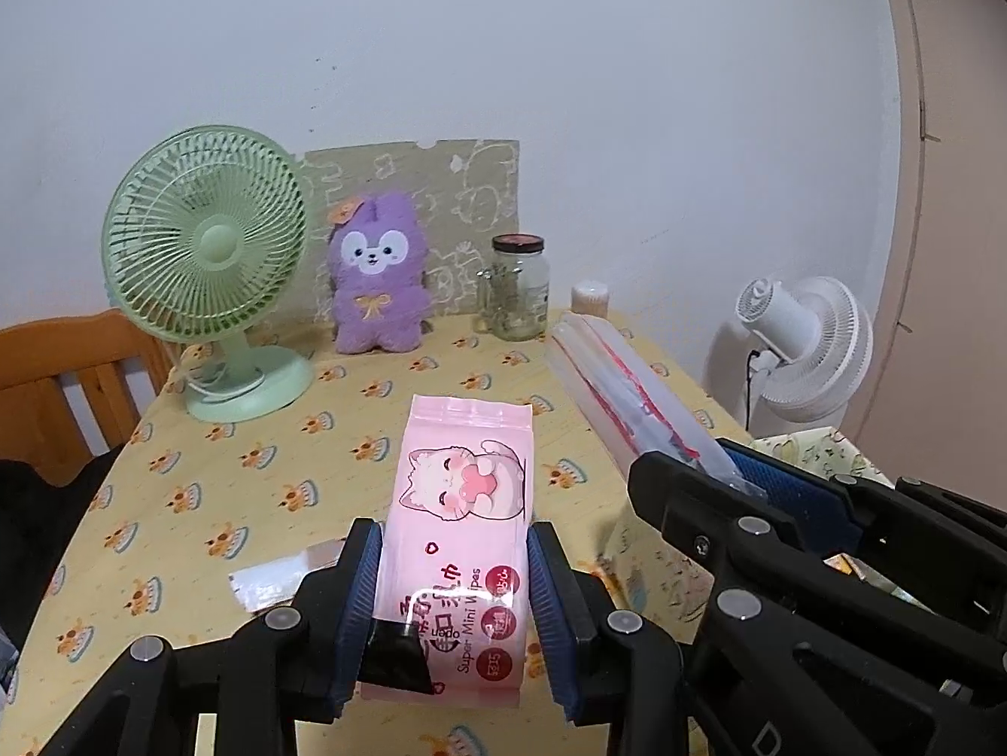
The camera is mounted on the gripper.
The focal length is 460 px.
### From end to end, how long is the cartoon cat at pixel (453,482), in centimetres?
3.2 centimetres

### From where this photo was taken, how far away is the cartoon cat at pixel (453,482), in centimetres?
12.7 centimetres

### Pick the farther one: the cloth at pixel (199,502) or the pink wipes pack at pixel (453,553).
the cloth

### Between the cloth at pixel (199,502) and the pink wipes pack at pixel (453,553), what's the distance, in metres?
0.357 metres

